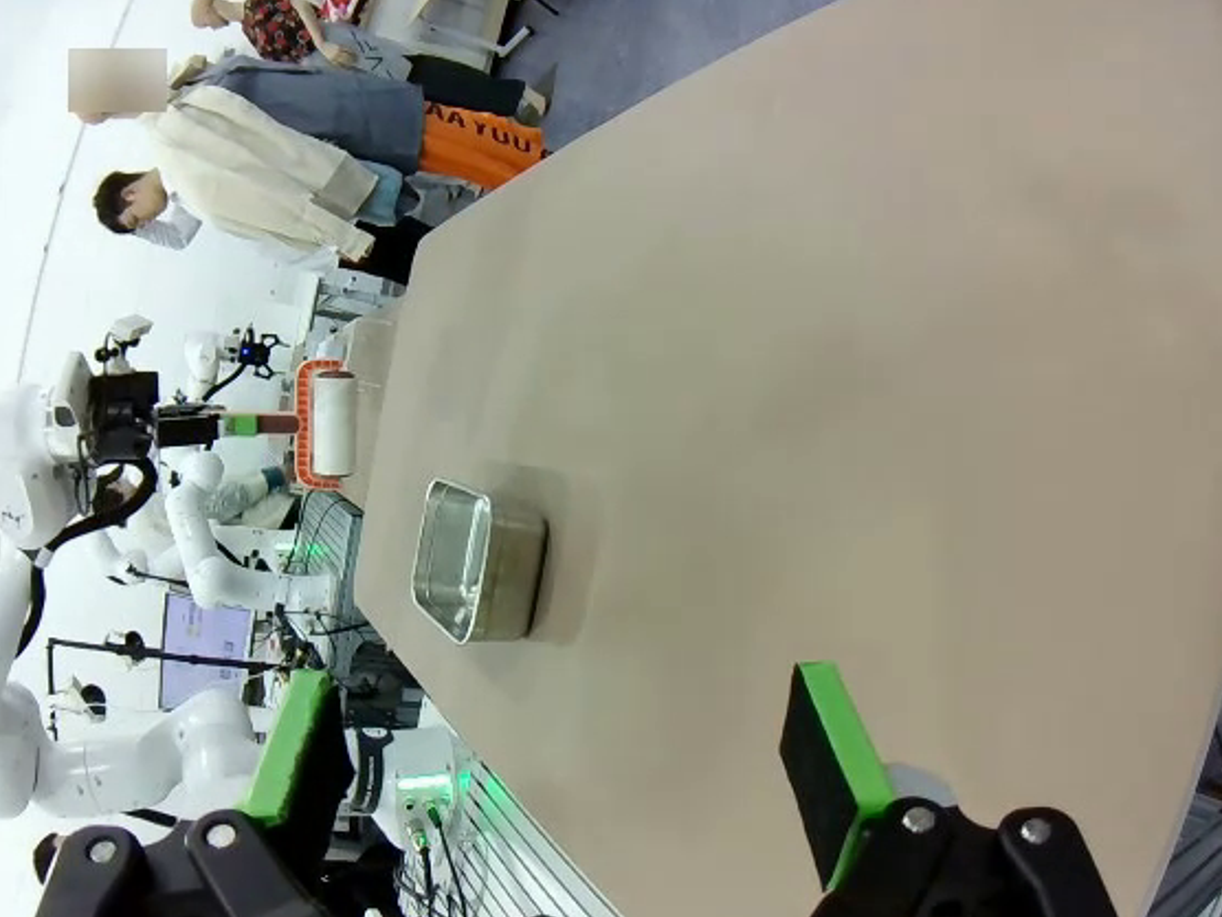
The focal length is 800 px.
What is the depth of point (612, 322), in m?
0.613
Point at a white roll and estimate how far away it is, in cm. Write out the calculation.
Pixel: (335, 390)
Edge pixels: (334, 372), (334, 476)
Apparent span = 476 − 372 = 104 px
Physical span ≈ 10.5 cm
Depth = focal length × physical span ÷ apparent span = 800 × 10.5 ÷ 104 = 80.8 cm
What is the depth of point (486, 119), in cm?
201.4
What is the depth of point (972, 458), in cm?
31.1
